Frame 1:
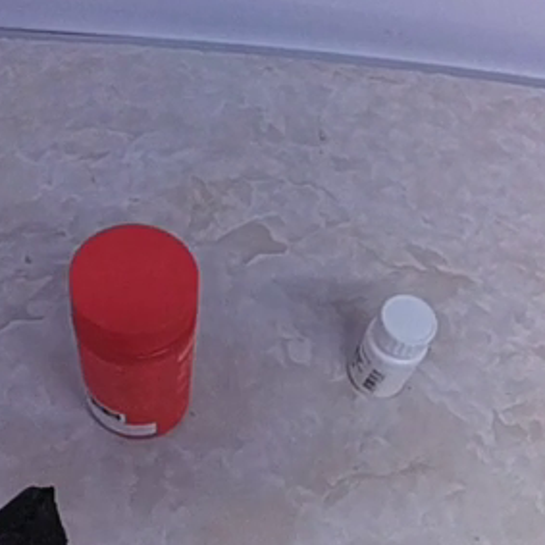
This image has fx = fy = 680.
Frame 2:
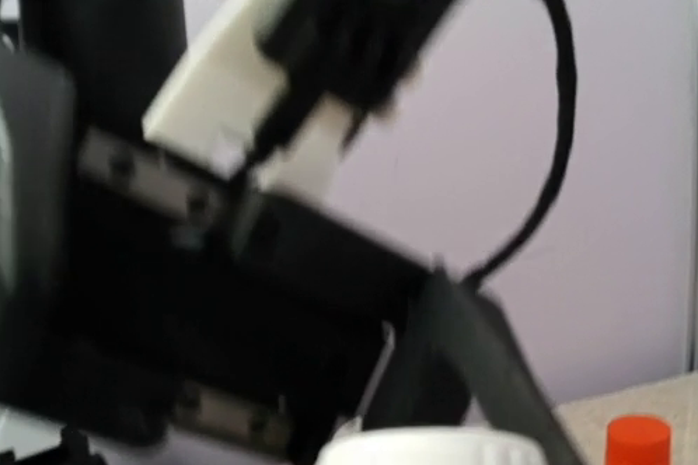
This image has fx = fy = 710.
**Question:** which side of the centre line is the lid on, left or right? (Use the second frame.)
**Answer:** right

